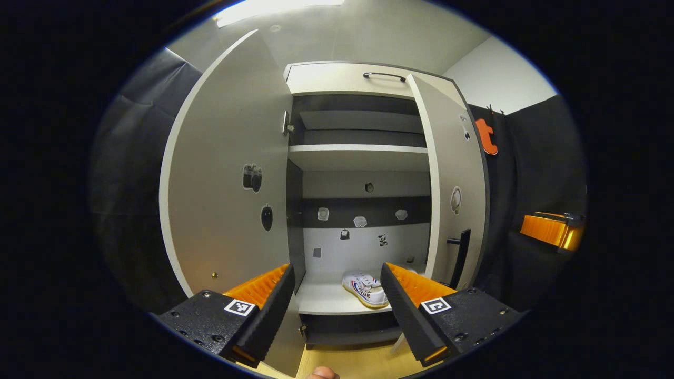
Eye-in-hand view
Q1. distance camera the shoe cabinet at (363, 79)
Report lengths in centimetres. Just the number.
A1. 35.6

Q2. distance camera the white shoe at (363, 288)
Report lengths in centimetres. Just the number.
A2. 38.7

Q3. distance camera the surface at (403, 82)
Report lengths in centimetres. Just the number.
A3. 35.8

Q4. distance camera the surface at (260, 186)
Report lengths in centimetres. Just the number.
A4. 20.7

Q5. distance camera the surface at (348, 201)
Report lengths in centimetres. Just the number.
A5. 58.5

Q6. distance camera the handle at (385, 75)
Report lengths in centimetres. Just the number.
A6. 35.9

